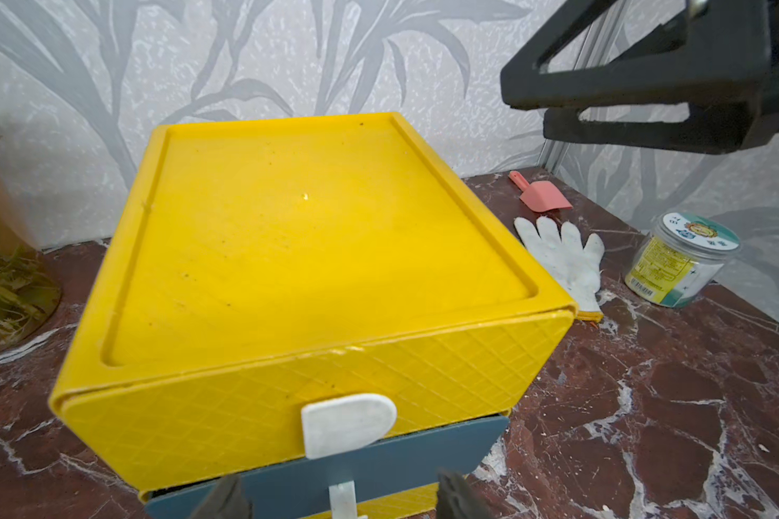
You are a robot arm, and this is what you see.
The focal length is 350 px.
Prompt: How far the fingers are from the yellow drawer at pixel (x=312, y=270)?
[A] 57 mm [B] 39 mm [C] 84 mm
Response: [C] 84 mm

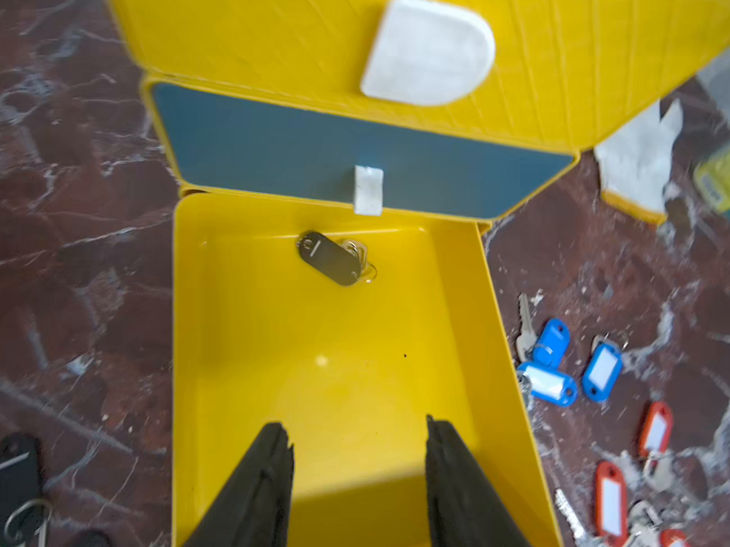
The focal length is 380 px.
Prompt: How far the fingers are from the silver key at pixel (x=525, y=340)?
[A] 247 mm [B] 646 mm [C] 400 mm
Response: [A] 247 mm

